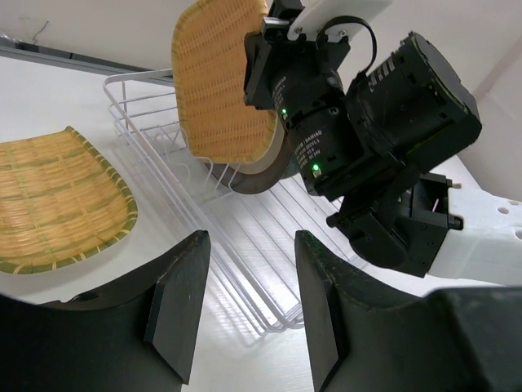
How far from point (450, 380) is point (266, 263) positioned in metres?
0.443

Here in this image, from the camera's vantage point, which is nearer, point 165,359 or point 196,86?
point 165,359

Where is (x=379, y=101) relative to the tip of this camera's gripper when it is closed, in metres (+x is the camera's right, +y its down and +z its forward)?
(0.078, -0.078, 0.048)

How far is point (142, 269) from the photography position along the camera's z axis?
3.74 inches

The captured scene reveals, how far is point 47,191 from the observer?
0.412 m

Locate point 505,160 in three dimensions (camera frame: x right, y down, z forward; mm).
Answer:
(630, -104, 818)

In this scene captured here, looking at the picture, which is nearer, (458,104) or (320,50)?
(458,104)

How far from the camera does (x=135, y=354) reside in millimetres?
66

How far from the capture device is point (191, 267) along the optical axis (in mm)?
113

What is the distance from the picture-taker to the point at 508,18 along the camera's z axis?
0.726 m

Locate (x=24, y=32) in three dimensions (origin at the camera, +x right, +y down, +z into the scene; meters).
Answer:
(-0.421, -0.297, 0.559)

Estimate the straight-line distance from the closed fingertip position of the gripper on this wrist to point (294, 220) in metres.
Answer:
0.395

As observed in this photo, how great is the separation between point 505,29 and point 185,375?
3.256ft

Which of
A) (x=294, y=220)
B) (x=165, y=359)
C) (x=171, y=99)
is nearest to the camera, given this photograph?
(x=165, y=359)

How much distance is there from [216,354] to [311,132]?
28.1cm

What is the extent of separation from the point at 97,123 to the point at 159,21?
23.0cm

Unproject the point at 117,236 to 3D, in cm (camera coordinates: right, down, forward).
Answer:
(-17.5, 4.3, 38.3)

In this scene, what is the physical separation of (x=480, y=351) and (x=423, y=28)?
0.852 m

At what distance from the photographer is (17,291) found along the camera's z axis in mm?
343

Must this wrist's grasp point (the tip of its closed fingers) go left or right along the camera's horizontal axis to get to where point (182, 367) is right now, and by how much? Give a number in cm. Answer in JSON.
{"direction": "left", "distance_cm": 2.0}

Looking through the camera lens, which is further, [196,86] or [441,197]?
[196,86]

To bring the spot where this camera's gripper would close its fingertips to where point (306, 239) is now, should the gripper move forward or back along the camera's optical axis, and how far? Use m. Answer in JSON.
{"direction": "back", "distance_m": 0.023}

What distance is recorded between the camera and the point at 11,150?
16.36 inches

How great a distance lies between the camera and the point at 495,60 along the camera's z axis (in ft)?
2.676

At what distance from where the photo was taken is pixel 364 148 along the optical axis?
21.1cm

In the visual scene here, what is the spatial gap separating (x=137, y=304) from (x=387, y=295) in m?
0.055

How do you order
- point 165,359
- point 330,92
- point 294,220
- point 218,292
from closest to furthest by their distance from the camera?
point 165,359 → point 330,92 → point 218,292 → point 294,220
